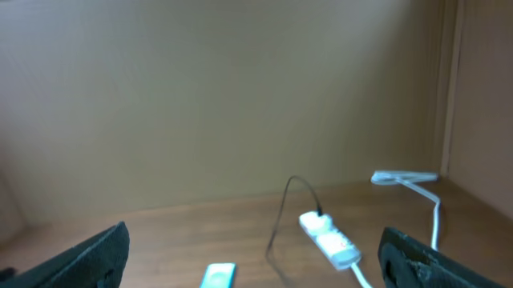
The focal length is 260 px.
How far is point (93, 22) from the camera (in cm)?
78.2
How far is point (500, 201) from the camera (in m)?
0.662
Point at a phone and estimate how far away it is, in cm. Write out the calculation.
Location: (220, 273)
Edges: (204, 275), (234, 275)
Size in the image = 234 - 204 = 30 px
Actual size ≈ 7.4 cm
Depth = focal length × actual size / size in the image = 260 × 7.4 / 30 = 64.1 cm
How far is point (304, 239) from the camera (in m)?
0.705
